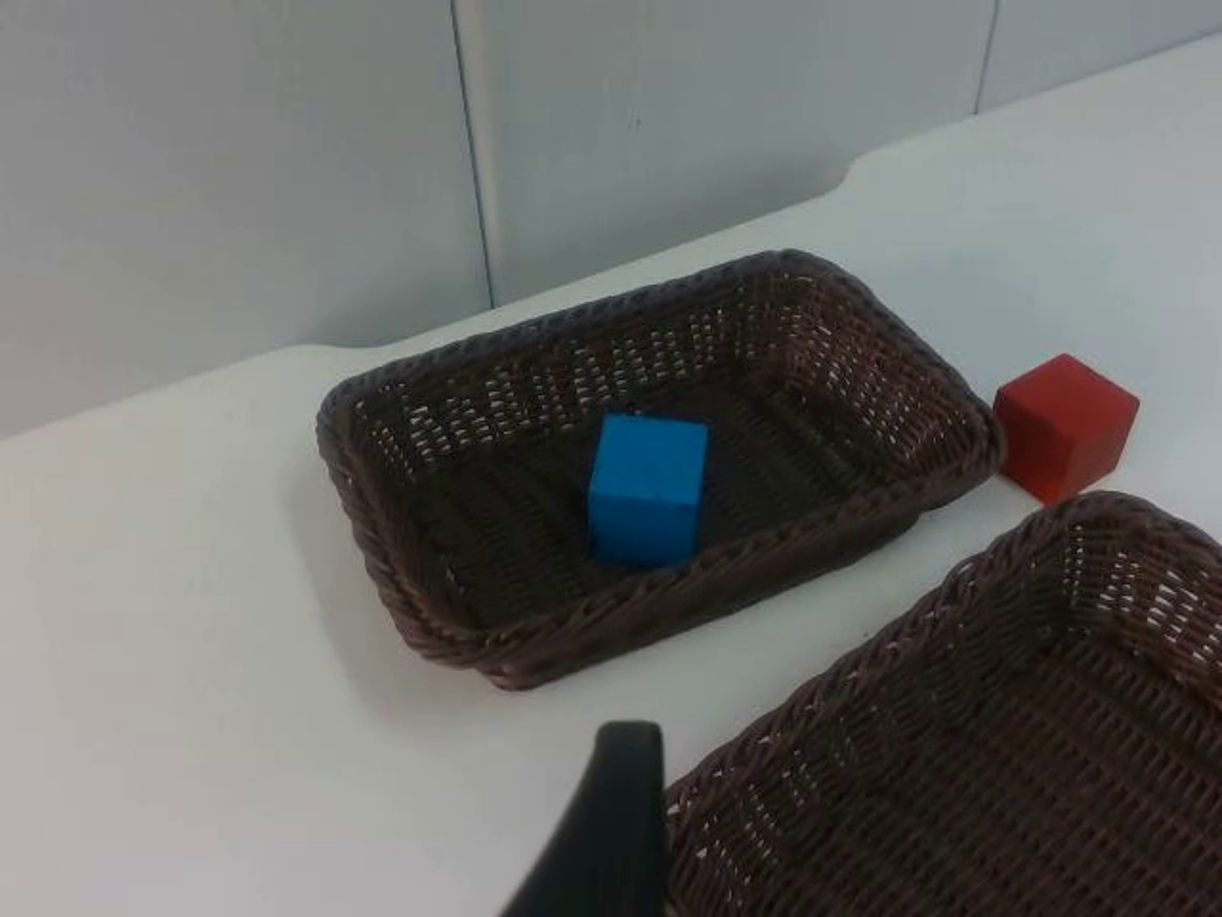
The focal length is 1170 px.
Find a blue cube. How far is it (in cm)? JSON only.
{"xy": [650, 491], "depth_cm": 52.0}
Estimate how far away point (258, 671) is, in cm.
53.8
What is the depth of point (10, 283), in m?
0.597
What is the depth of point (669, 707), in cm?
51.9
